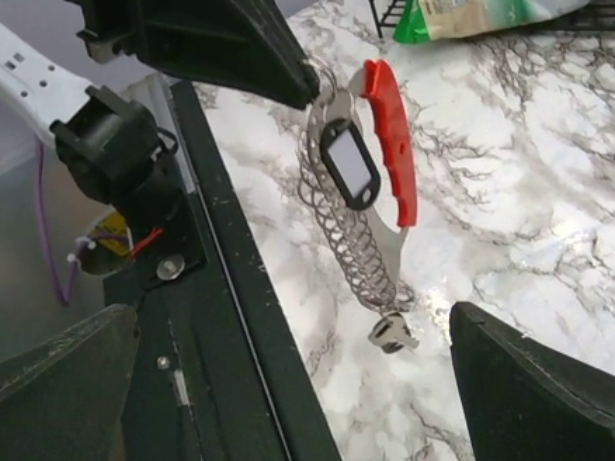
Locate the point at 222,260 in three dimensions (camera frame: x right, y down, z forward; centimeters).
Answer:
(-8.3, 3.0, 54.0)

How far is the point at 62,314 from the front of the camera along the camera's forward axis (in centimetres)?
56.5

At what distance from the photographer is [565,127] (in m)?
0.49

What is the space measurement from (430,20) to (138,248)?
383mm

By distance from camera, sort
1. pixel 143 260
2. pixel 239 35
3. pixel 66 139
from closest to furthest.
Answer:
pixel 239 35
pixel 66 139
pixel 143 260

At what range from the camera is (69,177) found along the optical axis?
0.72m

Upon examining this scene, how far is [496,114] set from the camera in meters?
0.53

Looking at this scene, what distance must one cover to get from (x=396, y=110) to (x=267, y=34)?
90 mm

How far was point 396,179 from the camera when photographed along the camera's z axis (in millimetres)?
309

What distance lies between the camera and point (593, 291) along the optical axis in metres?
0.39

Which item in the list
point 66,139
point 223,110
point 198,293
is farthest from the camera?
point 223,110

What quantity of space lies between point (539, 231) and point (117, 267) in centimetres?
41.3

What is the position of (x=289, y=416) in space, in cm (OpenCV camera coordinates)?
(-1.3, 14.1, 41.6)

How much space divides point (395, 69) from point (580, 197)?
0.27m

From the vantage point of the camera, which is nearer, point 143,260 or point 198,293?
point 198,293

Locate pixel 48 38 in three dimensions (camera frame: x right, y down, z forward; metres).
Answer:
(-0.340, -0.251, 0.725)

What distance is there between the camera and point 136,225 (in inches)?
22.90

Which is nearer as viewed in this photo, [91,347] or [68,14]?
[91,347]

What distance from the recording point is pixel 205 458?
1.365 feet

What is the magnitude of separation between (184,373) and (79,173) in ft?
0.67

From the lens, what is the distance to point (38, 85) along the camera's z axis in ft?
1.59

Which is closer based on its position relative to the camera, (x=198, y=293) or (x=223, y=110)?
(x=198, y=293)

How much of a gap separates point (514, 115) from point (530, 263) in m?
0.17
